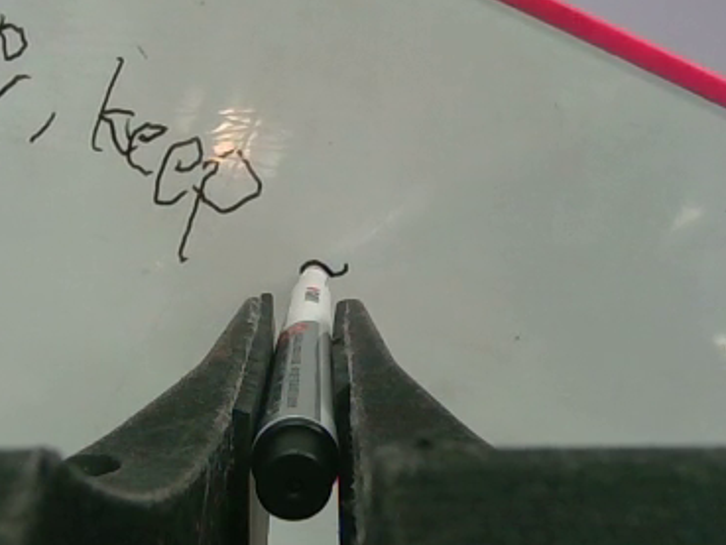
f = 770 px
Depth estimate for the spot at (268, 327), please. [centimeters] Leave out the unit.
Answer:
13.1
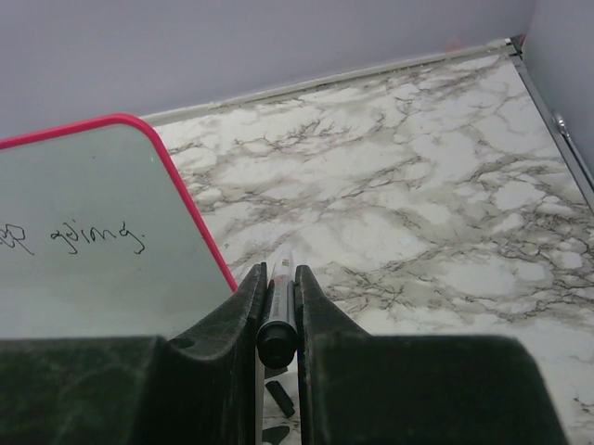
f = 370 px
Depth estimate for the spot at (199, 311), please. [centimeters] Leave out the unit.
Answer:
39.4
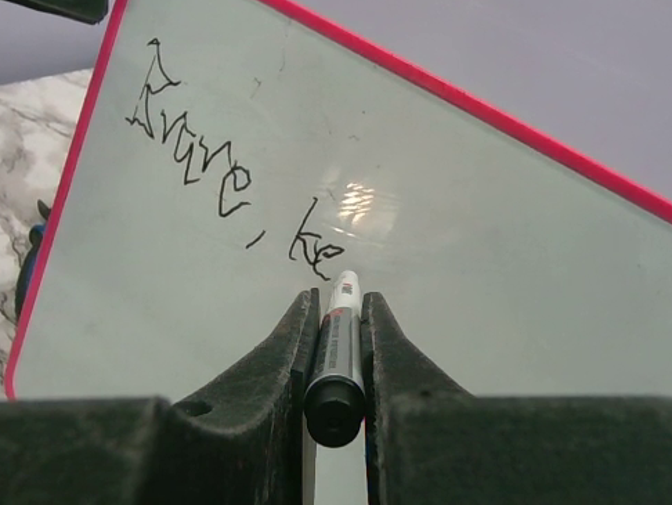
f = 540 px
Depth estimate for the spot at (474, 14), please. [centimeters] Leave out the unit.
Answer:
53.4
